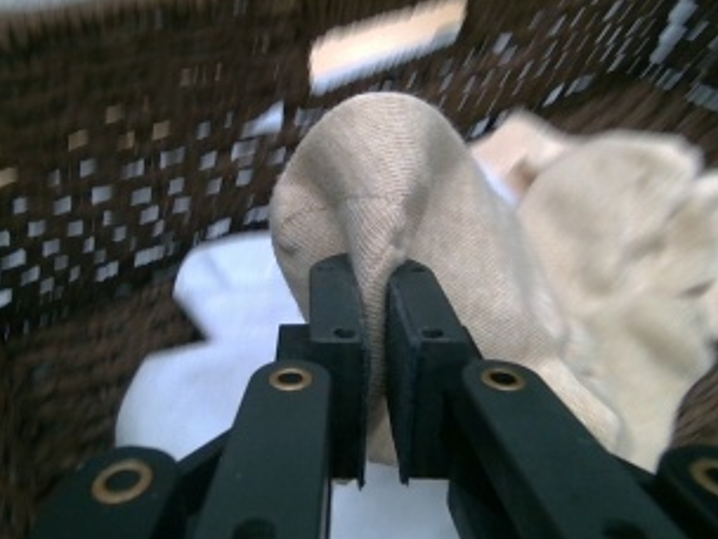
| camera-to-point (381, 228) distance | 99 mm |
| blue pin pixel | not in view |
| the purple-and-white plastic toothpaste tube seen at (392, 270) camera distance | no purple-and-white plastic toothpaste tube in this image |
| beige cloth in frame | yes |
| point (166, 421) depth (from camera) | 161 mm |
